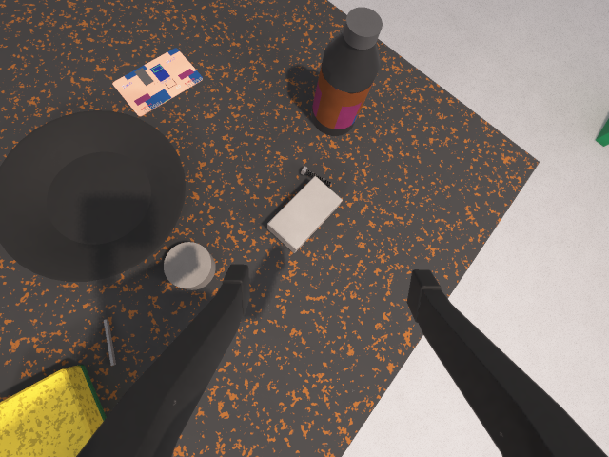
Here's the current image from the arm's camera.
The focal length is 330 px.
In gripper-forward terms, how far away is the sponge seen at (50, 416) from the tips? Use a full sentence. Counting only the direction the gripper points, the sponge seen at (50, 416) is ahead of the jaw tips by 0.041 m.
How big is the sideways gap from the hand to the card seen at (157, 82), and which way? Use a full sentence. The horizontal offset in the image from the tool tip to the card seen at (157, 82) is 0.188 m left.
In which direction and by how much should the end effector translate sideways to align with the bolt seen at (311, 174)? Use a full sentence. To be in line with the bolt seen at (311, 174), the fingertips should slide 0.010 m left.
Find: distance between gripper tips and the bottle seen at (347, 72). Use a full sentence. The bottle seen at (347, 72) is located 0.214 m from the end effector's fingertips.
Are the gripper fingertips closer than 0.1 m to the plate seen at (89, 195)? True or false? false
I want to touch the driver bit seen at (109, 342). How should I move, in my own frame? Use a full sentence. Reaching the driver bit seen at (109, 342) means the fingers travel 0.193 m left, 0.128 m down and 0.098 m forward.
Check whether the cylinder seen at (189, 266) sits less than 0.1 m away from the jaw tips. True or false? false
